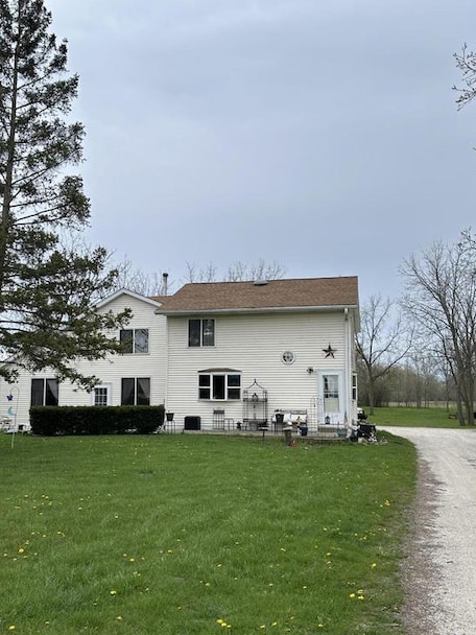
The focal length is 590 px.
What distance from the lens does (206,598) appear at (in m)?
4.93

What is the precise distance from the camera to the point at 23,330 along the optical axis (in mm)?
16064

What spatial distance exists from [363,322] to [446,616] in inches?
2075

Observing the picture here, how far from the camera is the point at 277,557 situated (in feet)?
20.4

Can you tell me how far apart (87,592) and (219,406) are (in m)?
19.0

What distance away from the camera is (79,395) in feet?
83.0

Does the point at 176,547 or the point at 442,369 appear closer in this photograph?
the point at 176,547

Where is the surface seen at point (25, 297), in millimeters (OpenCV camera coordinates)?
(-5527, -520, 15090)

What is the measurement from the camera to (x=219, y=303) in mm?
24662

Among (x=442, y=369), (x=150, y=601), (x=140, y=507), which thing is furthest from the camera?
(x=442, y=369)

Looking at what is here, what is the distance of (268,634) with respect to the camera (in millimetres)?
4237

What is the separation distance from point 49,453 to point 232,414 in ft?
30.0

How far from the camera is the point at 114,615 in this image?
15.0ft

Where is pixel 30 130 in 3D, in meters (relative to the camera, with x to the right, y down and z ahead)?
(-6.18, -5.57, 17.40)

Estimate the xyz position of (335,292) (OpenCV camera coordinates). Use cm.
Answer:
(395, -98, 2404)

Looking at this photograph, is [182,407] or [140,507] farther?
[182,407]

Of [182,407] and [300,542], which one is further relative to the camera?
[182,407]

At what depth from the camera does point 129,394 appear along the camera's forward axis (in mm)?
25198

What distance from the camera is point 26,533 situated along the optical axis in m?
7.09

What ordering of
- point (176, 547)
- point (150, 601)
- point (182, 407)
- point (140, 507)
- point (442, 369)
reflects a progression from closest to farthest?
point (150, 601) → point (176, 547) → point (140, 507) → point (182, 407) → point (442, 369)

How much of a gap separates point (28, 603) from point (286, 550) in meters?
2.85

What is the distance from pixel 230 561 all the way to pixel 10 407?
889 inches

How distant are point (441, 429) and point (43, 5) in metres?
27.9
